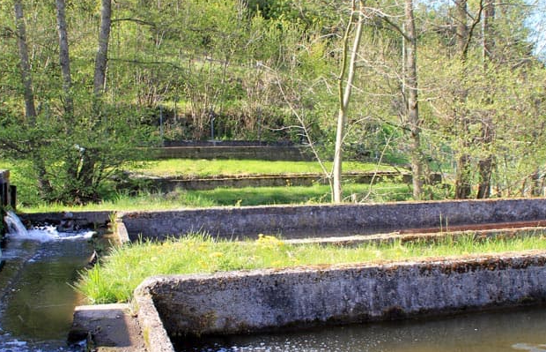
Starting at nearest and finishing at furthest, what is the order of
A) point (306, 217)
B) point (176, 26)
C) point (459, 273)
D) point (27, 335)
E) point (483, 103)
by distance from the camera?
point (27, 335), point (459, 273), point (306, 217), point (483, 103), point (176, 26)

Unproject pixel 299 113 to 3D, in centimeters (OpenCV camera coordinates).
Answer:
(95, -219, 2180)

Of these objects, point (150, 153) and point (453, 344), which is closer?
point (453, 344)

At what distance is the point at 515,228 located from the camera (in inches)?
402

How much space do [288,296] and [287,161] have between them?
21835 mm

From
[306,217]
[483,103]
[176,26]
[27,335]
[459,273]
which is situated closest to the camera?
[27,335]

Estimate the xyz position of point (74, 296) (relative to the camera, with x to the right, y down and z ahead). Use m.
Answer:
(-2.08, 1.26, 6.52)

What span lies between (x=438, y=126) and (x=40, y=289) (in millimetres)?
12511

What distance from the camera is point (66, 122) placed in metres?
16.2

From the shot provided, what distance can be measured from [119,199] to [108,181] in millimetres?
2713

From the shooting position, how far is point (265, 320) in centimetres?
572

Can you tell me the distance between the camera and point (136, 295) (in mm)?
5234

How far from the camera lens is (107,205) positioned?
44.5 feet

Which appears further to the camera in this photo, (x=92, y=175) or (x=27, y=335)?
(x=92, y=175)

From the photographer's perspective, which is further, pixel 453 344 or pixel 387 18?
pixel 387 18

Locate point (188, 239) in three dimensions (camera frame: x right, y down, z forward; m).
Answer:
(-0.99, 0.75, 7.32)

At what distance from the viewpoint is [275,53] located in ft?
105

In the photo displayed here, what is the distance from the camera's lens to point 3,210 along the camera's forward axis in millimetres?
10670

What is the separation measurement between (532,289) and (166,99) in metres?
25.5

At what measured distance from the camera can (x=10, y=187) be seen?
12362 millimetres

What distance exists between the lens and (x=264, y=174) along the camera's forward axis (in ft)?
72.9

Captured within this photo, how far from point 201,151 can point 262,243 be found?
18.8 metres

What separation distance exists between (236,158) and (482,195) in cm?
1264
